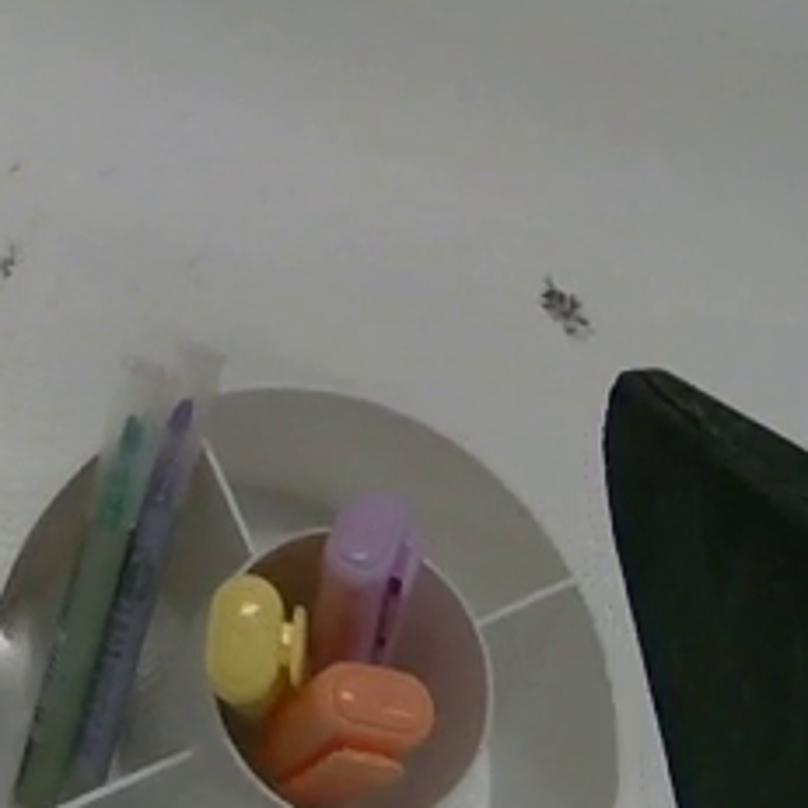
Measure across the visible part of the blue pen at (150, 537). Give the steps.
True size ≈ 8.9 cm
Edges: (84, 789), (187, 400)
Apparent size = √((187 − 84)² + (789 − 400)²) = 402 px
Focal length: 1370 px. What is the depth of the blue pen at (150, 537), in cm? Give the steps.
Depth = focal length × true size / apparent size = 1370 × 8.9 / 402 = 30.3 cm
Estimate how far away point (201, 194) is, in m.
0.464
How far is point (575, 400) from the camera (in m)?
0.462
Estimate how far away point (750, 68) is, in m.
0.561
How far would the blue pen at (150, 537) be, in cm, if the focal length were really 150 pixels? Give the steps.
Depth = focal length × true size / apparent size = 150 × 8.9 / 402 = 3.3 cm
